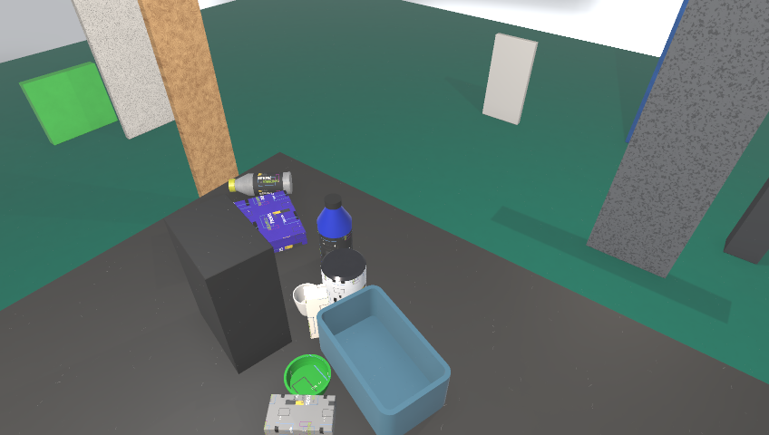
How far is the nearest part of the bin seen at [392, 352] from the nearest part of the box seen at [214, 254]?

0.048 m

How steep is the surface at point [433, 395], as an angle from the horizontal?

90 degrees

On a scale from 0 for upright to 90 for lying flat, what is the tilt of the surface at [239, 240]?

90 degrees

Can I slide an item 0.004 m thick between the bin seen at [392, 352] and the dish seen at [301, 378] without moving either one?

Yes

